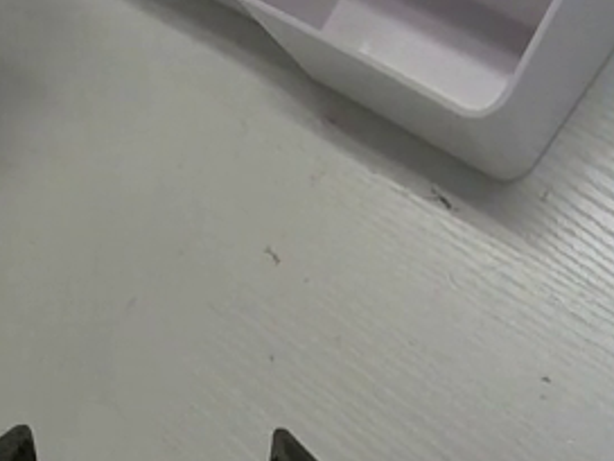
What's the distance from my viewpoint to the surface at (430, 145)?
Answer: 310 mm
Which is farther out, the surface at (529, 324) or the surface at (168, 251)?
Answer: the surface at (168, 251)
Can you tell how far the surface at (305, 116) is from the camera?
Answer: 326 mm
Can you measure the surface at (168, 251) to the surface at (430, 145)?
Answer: 102 mm
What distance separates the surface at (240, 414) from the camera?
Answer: 311 mm
